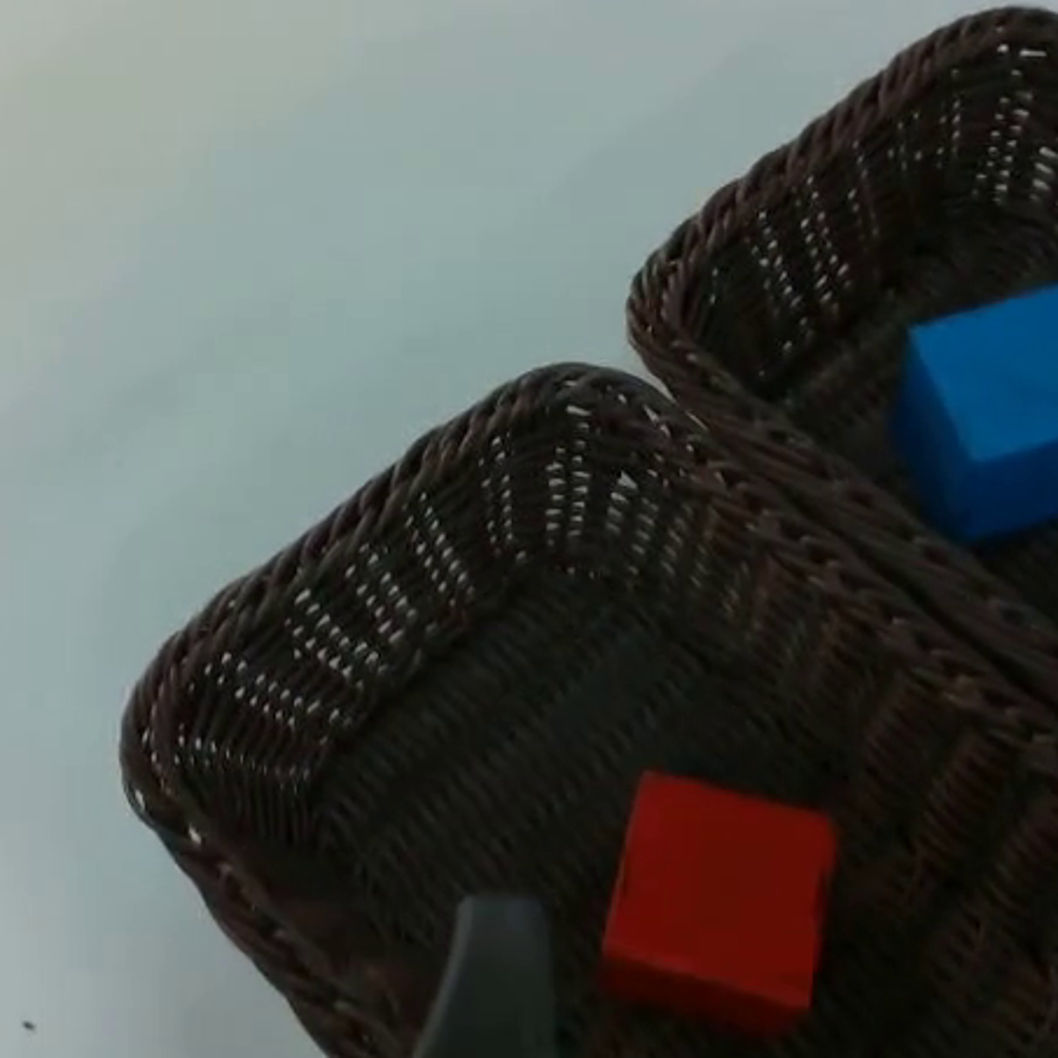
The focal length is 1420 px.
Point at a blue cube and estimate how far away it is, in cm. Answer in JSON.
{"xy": [1017, 409], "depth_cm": 40.0}
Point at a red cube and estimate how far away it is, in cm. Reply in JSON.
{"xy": [720, 893], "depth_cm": 35.2}
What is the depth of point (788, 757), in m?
0.42
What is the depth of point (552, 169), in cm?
55.0
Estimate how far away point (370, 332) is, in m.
0.52
